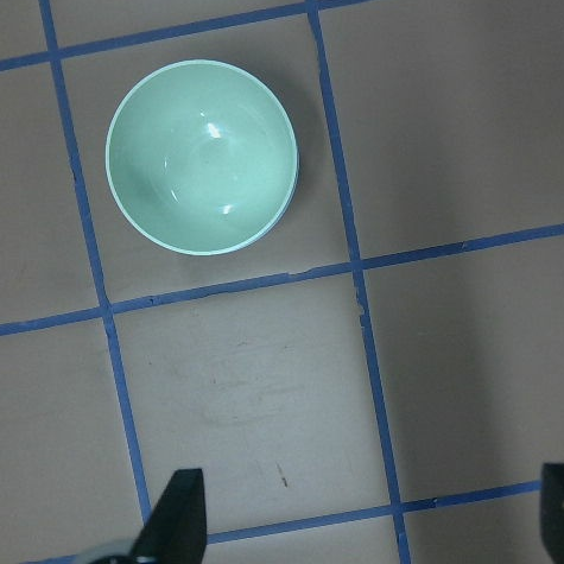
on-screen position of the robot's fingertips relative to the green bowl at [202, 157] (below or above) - below
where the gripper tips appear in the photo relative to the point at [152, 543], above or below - above
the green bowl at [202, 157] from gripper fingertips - 15.7 in
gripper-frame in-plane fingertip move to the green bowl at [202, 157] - left by 5.0 in, up by 5.1 in
